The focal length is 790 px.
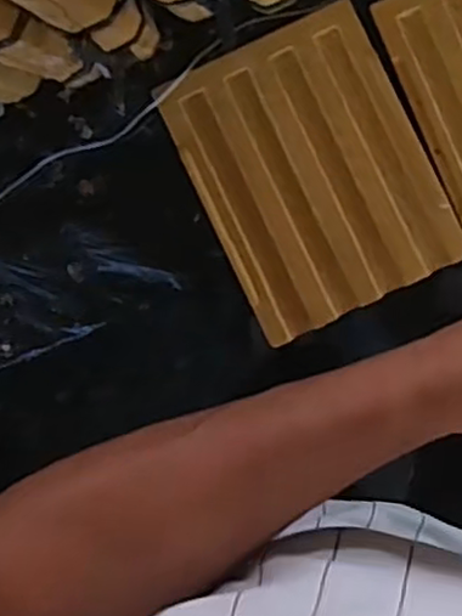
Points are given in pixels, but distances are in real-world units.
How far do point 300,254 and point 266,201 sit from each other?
46mm

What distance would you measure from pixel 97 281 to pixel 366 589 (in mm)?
358

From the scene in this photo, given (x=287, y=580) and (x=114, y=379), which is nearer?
(x=287, y=580)

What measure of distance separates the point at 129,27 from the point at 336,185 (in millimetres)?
181

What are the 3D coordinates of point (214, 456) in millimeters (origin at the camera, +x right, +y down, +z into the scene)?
(-6, 63, 360)

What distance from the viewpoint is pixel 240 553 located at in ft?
1.236

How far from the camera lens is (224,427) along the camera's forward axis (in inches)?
14.17

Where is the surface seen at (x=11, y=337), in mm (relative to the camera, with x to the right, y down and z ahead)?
(-159, 18, 623)

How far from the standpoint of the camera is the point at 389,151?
55.7cm

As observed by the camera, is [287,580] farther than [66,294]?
No

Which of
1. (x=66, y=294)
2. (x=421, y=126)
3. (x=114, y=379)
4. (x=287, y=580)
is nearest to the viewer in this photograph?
(x=287, y=580)

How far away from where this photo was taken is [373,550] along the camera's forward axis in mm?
373

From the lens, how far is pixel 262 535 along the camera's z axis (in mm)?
377

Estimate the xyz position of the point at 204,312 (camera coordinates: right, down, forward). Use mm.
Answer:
(-34, 4, 1155)

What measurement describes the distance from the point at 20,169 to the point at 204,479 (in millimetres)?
337

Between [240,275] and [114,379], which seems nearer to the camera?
[240,275]

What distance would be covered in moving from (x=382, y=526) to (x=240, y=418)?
0.741 feet

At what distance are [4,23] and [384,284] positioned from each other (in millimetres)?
304

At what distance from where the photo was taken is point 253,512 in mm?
372

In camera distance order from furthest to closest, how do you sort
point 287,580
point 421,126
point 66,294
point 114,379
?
point 114,379 → point 66,294 → point 421,126 → point 287,580

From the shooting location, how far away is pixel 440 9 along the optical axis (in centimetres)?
53.7

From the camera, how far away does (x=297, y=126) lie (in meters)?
0.566

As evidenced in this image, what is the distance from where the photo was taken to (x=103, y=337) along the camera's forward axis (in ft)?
3.635
